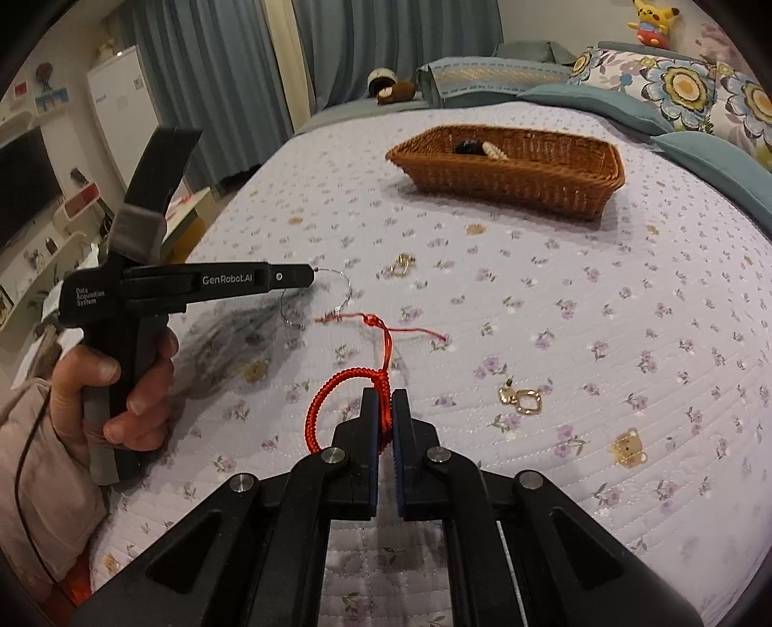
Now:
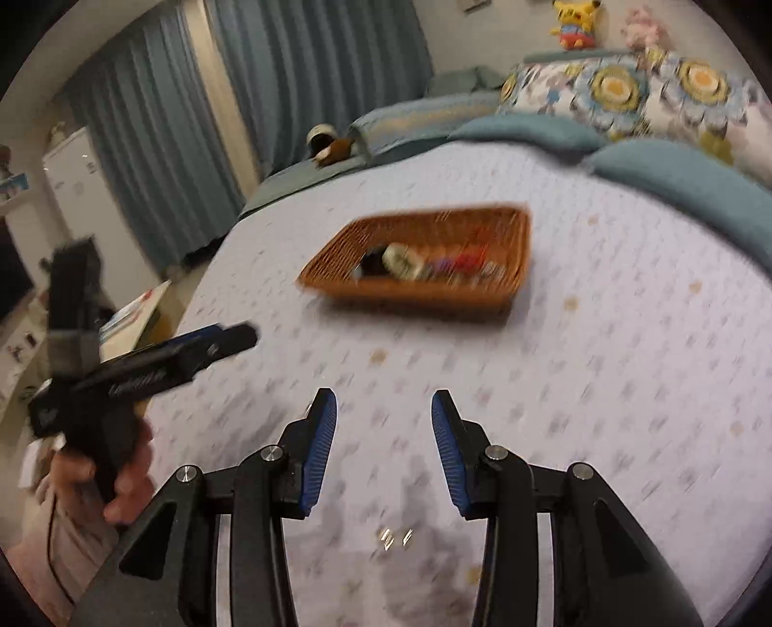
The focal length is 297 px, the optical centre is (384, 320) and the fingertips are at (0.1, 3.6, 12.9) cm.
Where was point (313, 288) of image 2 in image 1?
[397, 169]
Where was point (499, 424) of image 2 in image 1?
[613, 297]
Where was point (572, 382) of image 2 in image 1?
[666, 280]
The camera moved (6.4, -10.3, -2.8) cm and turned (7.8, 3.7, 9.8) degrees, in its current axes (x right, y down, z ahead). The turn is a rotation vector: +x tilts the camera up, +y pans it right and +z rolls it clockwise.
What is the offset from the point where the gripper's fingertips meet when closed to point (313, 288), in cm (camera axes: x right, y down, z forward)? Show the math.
Match in image 1: (397, 169)
Lens distortion: too large to triangulate
Estimated depth ≈ 36.4 cm
Right of the camera ≈ -8.9 cm
Down from the camera ≈ -4.1 cm
Offset = (right, down, depth) - fingertips = (-8.9, -4.1, 36.4) - (0.1, 3.6, 12.9) = (-9.0, -7.7, 23.5) cm
Would closing now pinch that exact spot? no
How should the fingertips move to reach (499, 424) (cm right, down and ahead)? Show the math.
Match in image 1: (613, 297)
Lens distortion: too large to triangulate
Estimated depth ≈ 21.5 cm
Right of the camera ≈ 9.2 cm
Down from the camera ≈ 8.3 cm
Offset = (right, down, depth) - fingertips = (9.2, 8.3, 21.5) - (0.1, 3.6, 12.9) = (9.1, 4.7, 8.6) cm
Would closing now pinch that exact spot? no
